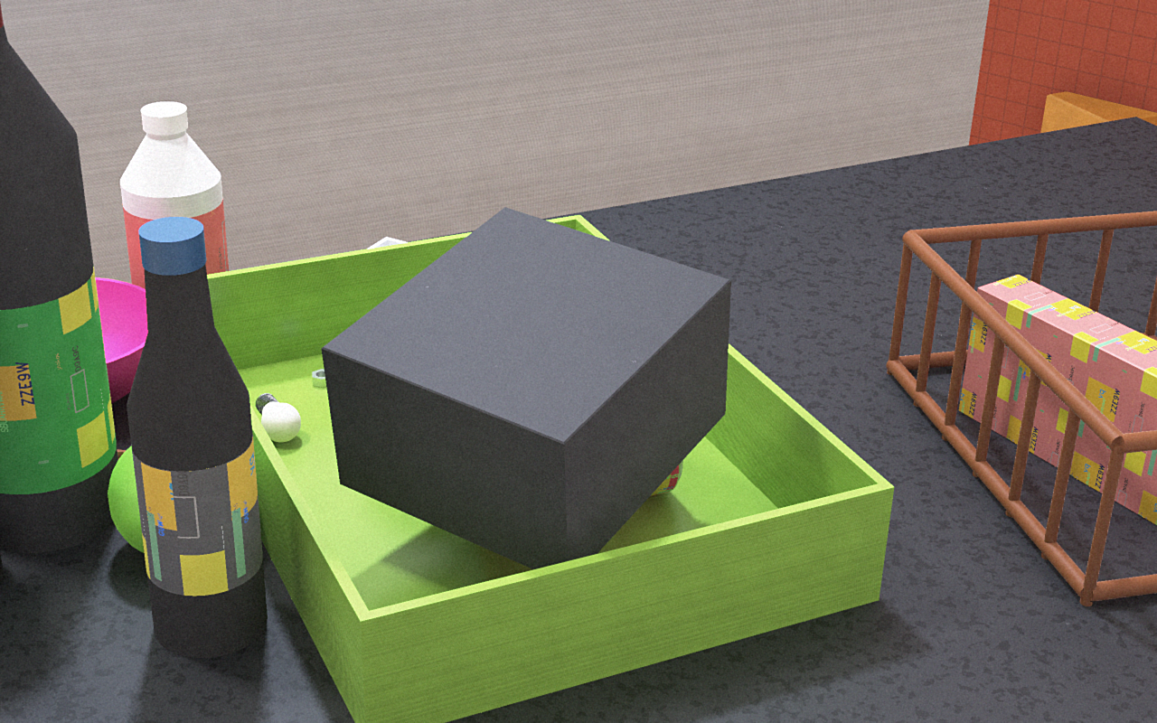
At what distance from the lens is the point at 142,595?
2.961 feet

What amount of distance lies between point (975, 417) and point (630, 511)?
1.048 feet

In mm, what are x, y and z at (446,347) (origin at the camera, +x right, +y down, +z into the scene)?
(-69, -7, 856)

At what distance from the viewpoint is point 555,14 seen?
1589mm

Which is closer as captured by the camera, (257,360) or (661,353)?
(661,353)

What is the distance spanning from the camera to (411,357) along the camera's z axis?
0.850 metres

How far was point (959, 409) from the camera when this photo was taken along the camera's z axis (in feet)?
3.624

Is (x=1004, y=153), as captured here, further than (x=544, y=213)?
No

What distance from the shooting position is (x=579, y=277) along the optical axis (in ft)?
2.977

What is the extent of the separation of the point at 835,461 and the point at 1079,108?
2429 mm

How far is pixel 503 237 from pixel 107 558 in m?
0.291

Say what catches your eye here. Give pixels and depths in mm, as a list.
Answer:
- bulb (277, 418): 1028 mm
- nut (319, 378): 1105 mm

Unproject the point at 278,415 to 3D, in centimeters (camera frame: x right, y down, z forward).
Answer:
(-18.9, 3.4, 102.9)

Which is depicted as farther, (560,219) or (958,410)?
(560,219)

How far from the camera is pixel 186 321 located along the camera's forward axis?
0.781m

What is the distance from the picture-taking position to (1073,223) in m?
1.124

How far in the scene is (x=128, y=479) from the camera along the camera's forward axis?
2.948 feet

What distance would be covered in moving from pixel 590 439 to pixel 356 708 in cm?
17.5
